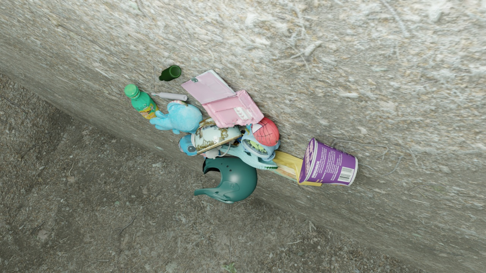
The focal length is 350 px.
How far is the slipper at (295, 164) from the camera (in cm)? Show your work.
Opposite edges: (272, 160), (321, 183)
Real size across the view: about 18.6 cm
Size in the image = sqrt((321 - 272)^2 + (183 - 160)^2) = 54 px
Distance = focal length * real size / size in the image = 350 * 18.6 / 54 = 120.6 cm
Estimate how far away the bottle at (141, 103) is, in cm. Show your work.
Opposite edges: (125, 86), (155, 116)
Real size across the view: about 15.5 cm
Size in the image = sqrt((155 - 125)^2 + (116 - 86)^2) = 42 px
Distance = focal length * real size / size in the image = 350 * 15.5 / 42 = 129.2 cm
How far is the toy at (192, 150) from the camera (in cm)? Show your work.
Opposite edges: (180, 139), (215, 157)
Real size across the view: about 18.1 cm
Size in the image = sqrt((215 - 180)^2 + (157 - 139)^2) = 39 px
Distance = focal length * real size / size in the image = 350 * 18.1 / 39 = 162.4 cm
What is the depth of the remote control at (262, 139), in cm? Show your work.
Opposite edges: (242, 137), (279, 139)
Real size across the view: about 12.1 cm
Size in the image = sqrt((279 - 242)^2 + (139 - 137)^2) = 37 px
Distance = focal length * real size / size in the image = 350 * 12.1 / 37 = 114.5 cm
